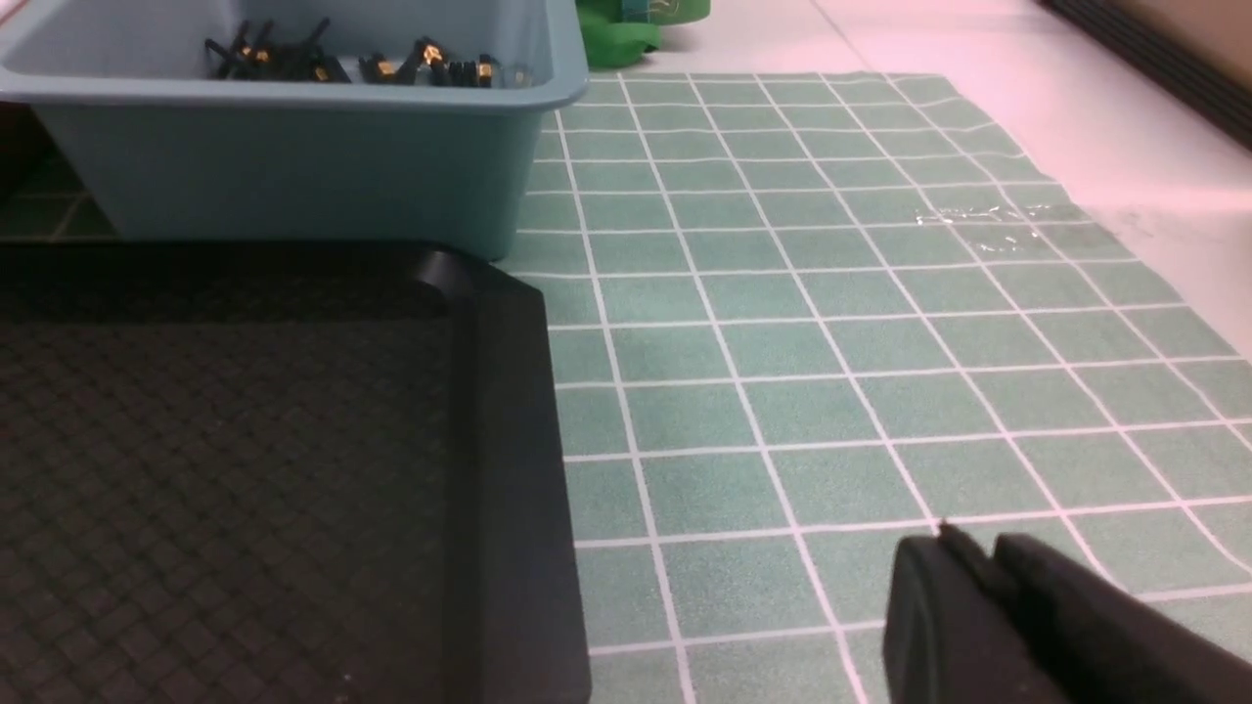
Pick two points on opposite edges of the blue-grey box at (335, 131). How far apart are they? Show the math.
Physical size ≈ 18.8 cm
Endpoints: (47, 131), (539, 131)
Size in pixels = 539 − 47 = 492 px
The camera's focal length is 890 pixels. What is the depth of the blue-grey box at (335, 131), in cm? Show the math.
Depth = focal length × physical size / size in pixels = 890 × 18.8 / 492 = 34.0 cm
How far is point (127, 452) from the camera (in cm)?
30.1
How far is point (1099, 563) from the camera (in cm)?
30.4
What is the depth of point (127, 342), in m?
0.346
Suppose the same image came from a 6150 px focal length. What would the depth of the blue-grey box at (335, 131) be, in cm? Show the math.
Depth = focal length × physical size / size in pixels = 6150 × 18.8 / 492 = 235.0 cm
